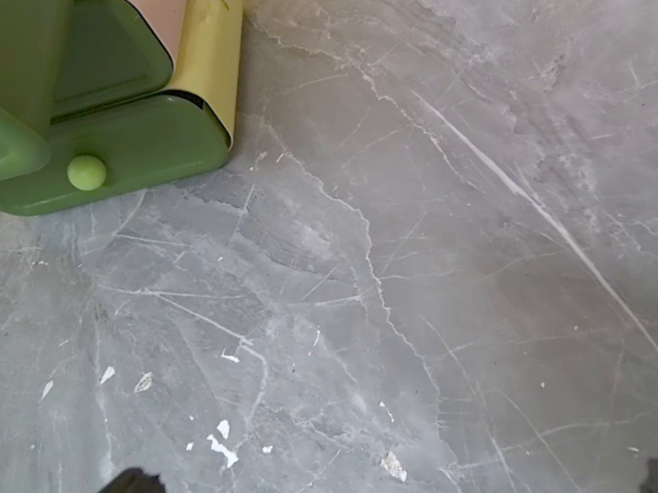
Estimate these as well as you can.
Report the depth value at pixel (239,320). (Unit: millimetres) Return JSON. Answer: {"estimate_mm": 335}
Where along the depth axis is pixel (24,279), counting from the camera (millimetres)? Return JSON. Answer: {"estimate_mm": 416}
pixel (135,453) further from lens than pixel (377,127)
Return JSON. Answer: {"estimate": false}
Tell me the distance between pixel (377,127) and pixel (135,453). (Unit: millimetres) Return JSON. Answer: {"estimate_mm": 255}
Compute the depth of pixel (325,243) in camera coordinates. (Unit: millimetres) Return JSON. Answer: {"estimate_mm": 342}
